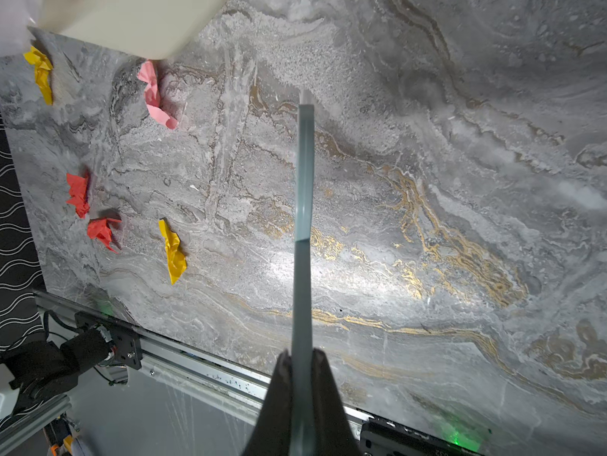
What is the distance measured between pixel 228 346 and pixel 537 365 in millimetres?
353

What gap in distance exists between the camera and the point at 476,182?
21.0 centimetres

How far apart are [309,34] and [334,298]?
0.826ft

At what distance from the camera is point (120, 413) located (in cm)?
56.5

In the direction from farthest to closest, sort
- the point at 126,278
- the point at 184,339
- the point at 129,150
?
the point at 126,278
the point at 184,339
the point at 129,150

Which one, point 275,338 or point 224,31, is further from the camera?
point 275,338

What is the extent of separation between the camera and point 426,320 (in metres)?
0.25

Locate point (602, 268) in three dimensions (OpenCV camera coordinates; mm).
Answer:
(219, 28, 191)

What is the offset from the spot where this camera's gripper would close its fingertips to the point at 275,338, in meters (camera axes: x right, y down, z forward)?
(-0.034, 0.087, 0.242)

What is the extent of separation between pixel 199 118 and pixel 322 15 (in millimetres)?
176

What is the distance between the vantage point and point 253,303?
13.41 inches

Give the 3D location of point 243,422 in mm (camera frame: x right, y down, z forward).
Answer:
(-92, 277, 395)

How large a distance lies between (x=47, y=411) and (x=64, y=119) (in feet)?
2.27

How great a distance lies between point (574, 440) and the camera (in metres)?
0.22

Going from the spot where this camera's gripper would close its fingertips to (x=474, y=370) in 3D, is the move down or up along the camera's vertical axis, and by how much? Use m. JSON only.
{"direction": "down", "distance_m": 0.077}

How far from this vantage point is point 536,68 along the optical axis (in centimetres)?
18.1

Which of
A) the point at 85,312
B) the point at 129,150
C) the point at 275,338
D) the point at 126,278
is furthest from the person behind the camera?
the point at 85,312

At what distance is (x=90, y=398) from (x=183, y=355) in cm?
40.7

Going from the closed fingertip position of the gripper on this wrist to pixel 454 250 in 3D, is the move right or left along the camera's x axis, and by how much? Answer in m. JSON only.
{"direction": "right", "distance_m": 0.136}

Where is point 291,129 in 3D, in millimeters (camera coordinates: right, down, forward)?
(-13, -97, 265)

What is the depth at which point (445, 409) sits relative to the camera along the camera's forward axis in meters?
0.26

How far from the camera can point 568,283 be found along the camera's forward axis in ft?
0.66

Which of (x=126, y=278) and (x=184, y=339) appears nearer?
(x=184, y=339)

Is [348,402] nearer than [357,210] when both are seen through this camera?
No

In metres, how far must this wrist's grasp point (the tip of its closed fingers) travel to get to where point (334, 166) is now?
0.20

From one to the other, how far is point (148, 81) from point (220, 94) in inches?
3.80

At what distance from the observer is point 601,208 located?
7.24 inches
